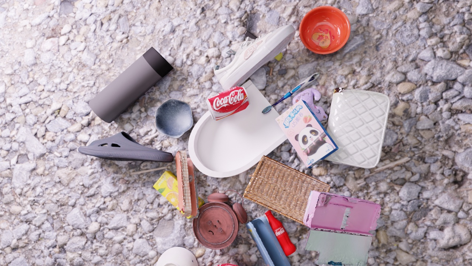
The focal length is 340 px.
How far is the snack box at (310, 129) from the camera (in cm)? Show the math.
Edge pixels: (288, 108), (323, 159)
True size across the line of sight ≈ 15.4 cm
Size in the image = √((323 - 288)² + (159 - 108)²) = 62 px
Depth = focal length × true size / size in the image = 340 × 15.4 / 62 = 84.5 cm
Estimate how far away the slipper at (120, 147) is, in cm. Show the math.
Edge pixels: (78, 150), (171, 154)
True size across the line of sight ≈ 25.7 cm
Size in the image = √((171 - 78)² + (154 - 150)²) = 93 px
Depth = focal length × true size / size in the image = 340 × 25.7 / 93 = 94.0 cm
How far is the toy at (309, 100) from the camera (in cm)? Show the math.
Edge pixels: (293, 97), (327, 118)
True size across the line of sight ≈ 10.5 cm
Size in the image = √((327 - 293)² + (118 - 97)²) = 40 px
Depth = focal length × true size / size in the image = 340 × 10.5 / 40 = 89.2 cm
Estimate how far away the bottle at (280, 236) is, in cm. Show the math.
Edge pixels: (268, 210), (292, 253)
True size across the line of sight ≈ 12.7 cm
Size in the image = √((292 - 268)² + (253 - 210)²) = 49 px
Depth = focal length × true size / size in the image = 340 × 12.7 / 49 = 88.1 cm
